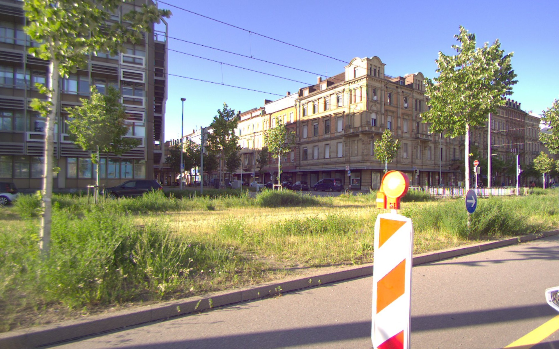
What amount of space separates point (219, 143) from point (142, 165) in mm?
10077

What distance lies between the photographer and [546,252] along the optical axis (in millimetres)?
5871

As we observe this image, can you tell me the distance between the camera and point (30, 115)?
27.5 meters

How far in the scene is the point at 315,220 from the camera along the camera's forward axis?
765 cm

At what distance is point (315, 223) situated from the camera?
755cm

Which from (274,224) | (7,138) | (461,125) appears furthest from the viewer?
(7,138)

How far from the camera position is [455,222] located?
6.92 metres

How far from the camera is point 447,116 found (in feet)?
29.6

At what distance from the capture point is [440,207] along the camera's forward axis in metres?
7.47

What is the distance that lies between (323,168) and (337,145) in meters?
4.47

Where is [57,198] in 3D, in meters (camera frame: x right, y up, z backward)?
(-9.53, -0.90, -12.19)

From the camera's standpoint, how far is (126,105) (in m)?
29.7

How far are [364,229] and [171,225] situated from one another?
5.34 meters

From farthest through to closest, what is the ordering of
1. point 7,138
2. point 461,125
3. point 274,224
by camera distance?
1. point 7,138
2. point 461,125
3. point 274,224

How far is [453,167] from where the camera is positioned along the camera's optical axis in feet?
173

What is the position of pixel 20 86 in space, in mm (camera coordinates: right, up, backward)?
(-24650, 8229, -27101)

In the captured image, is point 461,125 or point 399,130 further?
point 399,130

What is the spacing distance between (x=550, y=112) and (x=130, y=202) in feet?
66.1

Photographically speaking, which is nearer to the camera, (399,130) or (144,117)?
(144,117)

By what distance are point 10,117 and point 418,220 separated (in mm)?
35317

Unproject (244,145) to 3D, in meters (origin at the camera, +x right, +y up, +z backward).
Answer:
(-8.80, 7.10, -67.72)

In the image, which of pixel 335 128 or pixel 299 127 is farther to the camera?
pixel 299 127

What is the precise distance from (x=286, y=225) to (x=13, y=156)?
32081 mm
